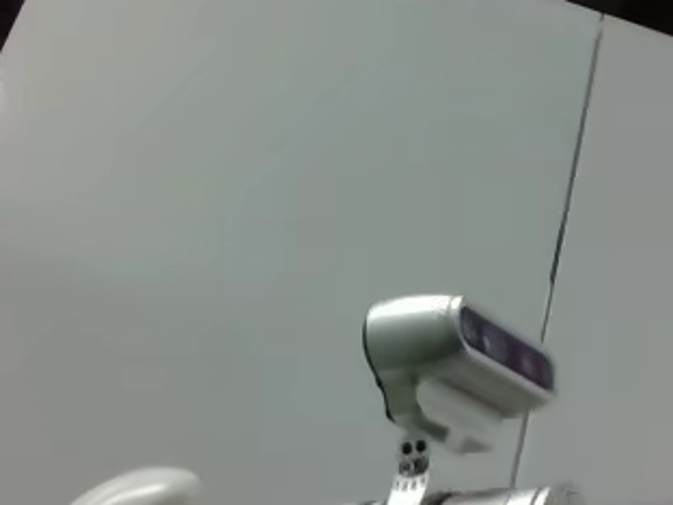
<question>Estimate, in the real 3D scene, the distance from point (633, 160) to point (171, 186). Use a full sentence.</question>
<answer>Point (633, 160) and point (171, 186) sit about 32.7 centimeters from each other.</answer>
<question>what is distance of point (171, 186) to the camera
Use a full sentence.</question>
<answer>Point (171, 186) has a depth from the camera of 84.4 centimeters.</answer>
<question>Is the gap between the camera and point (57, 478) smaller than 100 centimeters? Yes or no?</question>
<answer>Yes</answer>
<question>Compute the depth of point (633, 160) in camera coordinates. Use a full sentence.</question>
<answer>Relative to the camera, point (633, 160) sits at a depth of 92.2 centimeters.</answer>
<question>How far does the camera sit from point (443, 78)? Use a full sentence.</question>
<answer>Judging by eye, point (443, 78) is 91.9 centimeters from the camera.</answer>
